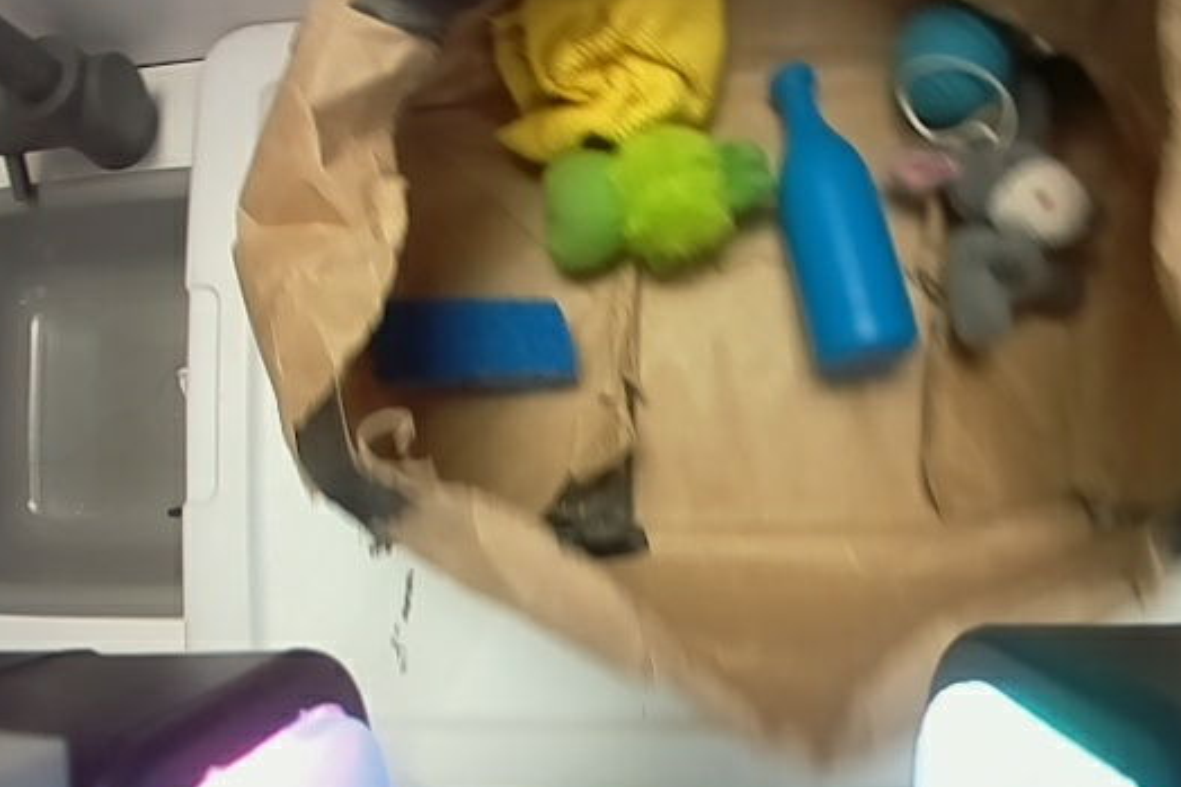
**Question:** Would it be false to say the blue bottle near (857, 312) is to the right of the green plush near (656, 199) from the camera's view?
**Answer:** no

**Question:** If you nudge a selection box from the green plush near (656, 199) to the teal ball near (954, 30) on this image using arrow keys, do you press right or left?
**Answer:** right

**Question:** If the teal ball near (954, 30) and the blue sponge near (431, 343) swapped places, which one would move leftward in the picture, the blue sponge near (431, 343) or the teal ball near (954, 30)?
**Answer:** the teal ball

